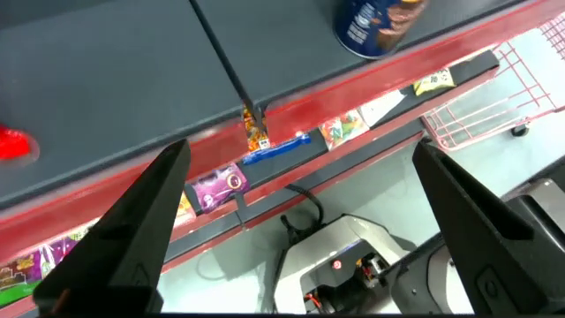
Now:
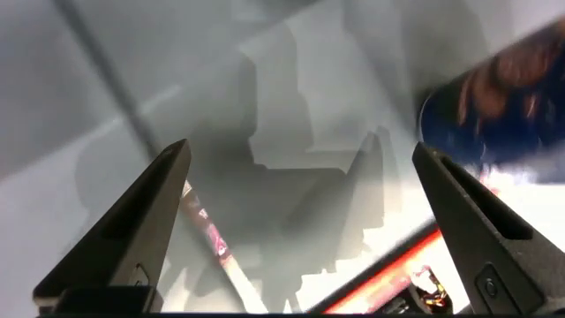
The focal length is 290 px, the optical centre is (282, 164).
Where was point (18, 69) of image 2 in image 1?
out of view
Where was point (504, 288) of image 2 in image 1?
on the gripper
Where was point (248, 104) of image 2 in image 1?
out of view
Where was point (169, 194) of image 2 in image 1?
on the gripper
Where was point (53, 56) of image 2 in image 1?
out of view
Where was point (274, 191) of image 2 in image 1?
[272, 36]
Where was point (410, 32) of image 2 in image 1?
out of view
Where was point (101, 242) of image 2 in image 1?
on the gripper
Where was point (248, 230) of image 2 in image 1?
[255, 53]
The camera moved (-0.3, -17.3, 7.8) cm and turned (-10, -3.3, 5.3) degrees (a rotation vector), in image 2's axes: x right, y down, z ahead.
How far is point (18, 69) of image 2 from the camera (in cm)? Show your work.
Same point in image 1: out of view, so can't triangulate
Estimated depth ≈ 15.7 cm
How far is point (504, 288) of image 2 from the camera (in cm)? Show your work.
Same point in image 1: it moves with the camera, so can't triangulate
Estimated depth ≈ 7.2 cm
